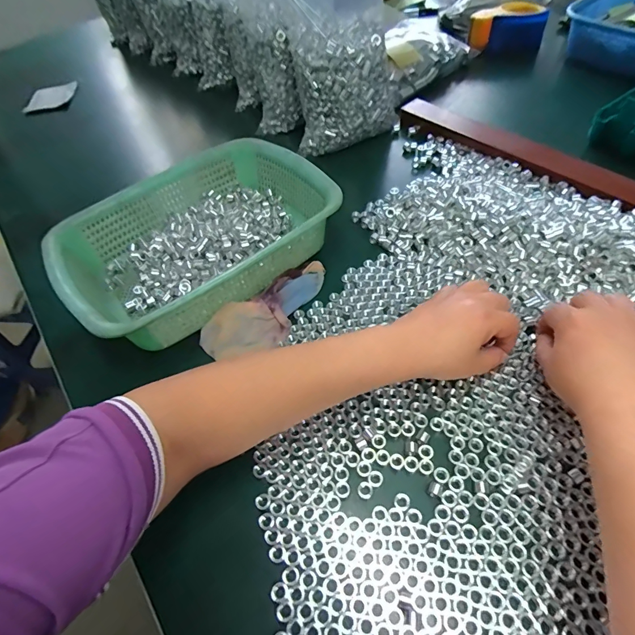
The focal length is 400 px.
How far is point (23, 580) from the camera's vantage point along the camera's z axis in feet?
0.596

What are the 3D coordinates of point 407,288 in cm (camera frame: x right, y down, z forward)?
(10.1, -3.2, 44.4)

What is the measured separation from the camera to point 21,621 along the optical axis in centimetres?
18.0

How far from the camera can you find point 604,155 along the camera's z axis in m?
0.567

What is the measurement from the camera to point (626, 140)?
1.753ft

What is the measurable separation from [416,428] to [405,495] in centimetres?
5.8

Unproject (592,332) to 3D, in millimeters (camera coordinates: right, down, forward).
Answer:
(208, 11, 298)

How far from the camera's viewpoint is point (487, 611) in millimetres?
268

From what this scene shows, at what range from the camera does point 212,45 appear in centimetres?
73.6

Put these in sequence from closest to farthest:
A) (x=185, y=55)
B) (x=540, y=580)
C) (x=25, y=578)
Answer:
1. (x=25, y=578)
2. (x=540, y=580)
3. (x=185, y=55)

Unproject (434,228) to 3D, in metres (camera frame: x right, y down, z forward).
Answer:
(0.141, -0.107, 0.478)

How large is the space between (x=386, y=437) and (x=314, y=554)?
0.108 metres

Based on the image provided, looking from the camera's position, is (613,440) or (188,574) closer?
(613,440)

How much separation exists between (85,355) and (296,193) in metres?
0.317

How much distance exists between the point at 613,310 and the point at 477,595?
234 millimetres

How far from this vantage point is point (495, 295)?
14.16 inches

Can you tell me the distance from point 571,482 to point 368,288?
258 mm

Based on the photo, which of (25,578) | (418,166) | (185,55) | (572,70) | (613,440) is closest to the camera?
(25,578)

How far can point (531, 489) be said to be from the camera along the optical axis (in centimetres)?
30.8

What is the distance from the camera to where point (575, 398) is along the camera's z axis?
287mm

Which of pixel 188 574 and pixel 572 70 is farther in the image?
pixel 572 70

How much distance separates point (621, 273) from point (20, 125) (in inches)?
40.83

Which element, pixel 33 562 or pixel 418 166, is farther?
pixel 418 166
